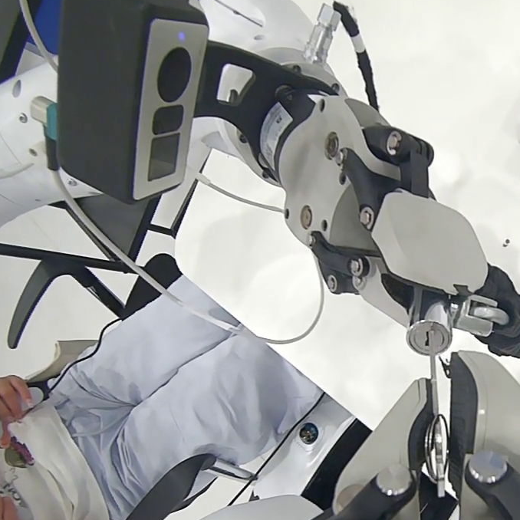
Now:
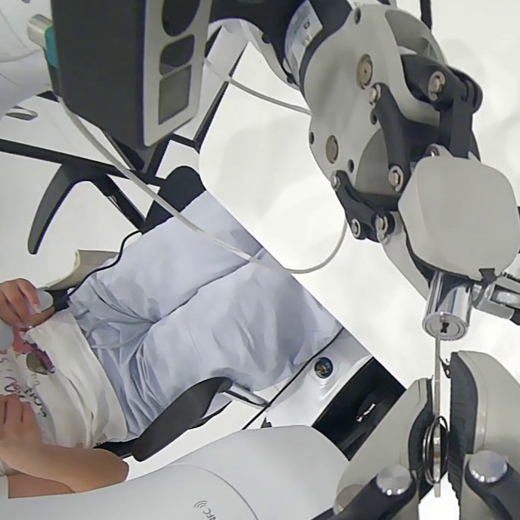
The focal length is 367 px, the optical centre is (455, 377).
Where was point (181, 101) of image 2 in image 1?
moved
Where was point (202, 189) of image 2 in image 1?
[180, 274]
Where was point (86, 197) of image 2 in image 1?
[65, 290]
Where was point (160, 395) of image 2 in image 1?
[142, 479]
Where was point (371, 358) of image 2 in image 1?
[355, 419]
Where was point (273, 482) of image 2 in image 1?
out of view
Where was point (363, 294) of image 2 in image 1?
[340, 358]
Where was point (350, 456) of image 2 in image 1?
out of view
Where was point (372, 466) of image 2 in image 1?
on the gripper
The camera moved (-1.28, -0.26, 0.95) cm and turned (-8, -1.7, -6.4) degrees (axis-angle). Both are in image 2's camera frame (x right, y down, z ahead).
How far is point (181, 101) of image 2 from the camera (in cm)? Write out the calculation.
In image 1: it moved, so can't triangulate
Depth ≈ 12.1 cm
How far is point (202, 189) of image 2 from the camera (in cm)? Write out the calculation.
In image 1: (180, 274)
Lens distortion: too large to triangulate
Depth ≈ 71.2 cm
